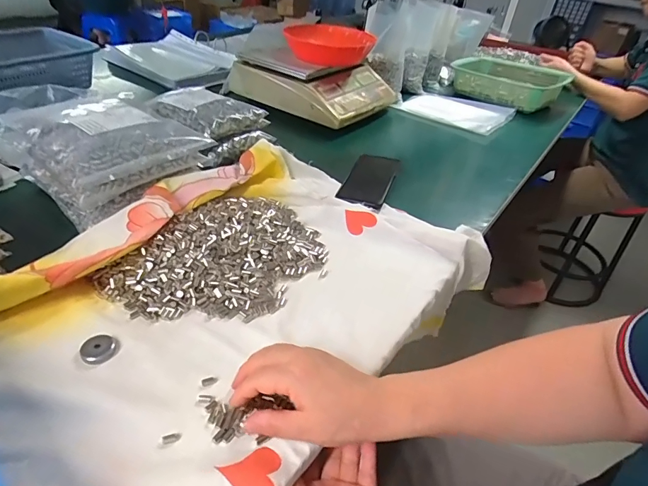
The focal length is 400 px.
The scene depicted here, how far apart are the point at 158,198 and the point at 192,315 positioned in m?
0.180

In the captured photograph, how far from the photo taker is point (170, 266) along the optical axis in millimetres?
466

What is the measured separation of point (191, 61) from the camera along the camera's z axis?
1088 millimetres

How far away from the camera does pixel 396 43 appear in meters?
1.106

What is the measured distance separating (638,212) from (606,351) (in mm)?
1337

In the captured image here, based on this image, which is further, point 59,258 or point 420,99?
point 420,99

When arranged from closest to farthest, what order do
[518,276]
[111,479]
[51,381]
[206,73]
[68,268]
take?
[111,479] < [51,381] < [68,268] < [206,73] < [518,276]

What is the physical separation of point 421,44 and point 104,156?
984mm

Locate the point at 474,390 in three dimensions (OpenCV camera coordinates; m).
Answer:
(0.116, 0.114, 0.309)

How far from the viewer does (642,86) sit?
1.090m

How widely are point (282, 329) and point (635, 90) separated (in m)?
1.236

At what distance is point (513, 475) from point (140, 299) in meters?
0.454

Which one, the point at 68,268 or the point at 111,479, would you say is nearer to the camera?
the point at 111,479

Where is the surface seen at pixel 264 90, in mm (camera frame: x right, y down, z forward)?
(-134, -344, 895)

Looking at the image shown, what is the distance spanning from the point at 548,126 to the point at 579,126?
152.2 centimetres

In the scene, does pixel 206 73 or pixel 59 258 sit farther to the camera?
pixel 206 73

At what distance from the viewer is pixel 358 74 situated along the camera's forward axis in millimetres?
932

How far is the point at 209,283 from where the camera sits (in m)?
0.453

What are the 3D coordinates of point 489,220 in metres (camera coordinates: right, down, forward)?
(0.266, -0.036, 0.638)

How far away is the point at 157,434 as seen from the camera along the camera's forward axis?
325mm

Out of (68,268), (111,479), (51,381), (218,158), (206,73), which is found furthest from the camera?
(206,73)

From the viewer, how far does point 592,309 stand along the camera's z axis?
1550 millimetres

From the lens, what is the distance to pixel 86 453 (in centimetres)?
30.4
